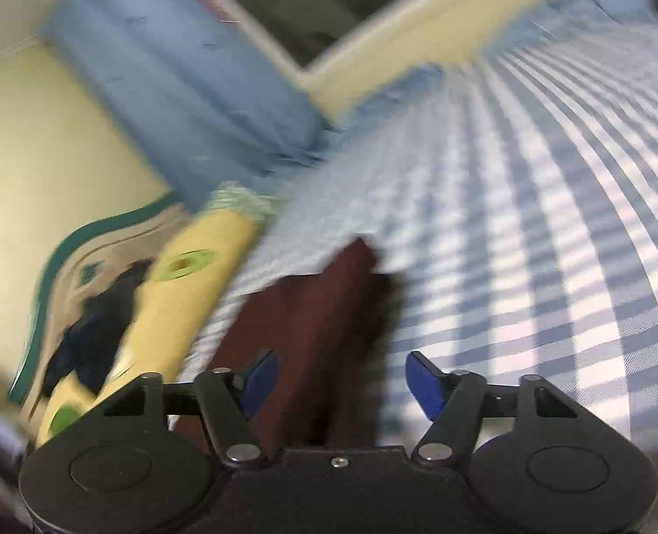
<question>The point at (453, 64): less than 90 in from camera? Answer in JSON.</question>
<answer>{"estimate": true}</answer>
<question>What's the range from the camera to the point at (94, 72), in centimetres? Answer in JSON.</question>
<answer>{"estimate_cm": 114.7}</answer>
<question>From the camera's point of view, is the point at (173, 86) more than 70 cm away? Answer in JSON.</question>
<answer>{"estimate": true}</answer>
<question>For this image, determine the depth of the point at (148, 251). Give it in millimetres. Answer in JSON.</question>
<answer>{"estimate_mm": 1396}</answer>
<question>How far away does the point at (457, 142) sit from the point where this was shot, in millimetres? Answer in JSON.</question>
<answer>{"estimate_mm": 484}</answer>
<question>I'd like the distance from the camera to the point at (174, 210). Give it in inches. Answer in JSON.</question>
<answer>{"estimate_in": 62.5}</answer>
